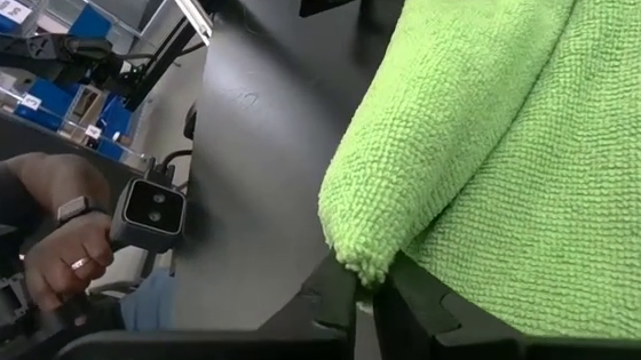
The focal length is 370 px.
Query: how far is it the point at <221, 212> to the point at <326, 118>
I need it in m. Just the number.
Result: 0.102
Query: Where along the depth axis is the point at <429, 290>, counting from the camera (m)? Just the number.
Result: 0.071
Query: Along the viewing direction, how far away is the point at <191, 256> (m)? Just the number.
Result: 0.260
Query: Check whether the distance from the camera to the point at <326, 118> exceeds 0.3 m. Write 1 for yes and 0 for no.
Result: 0
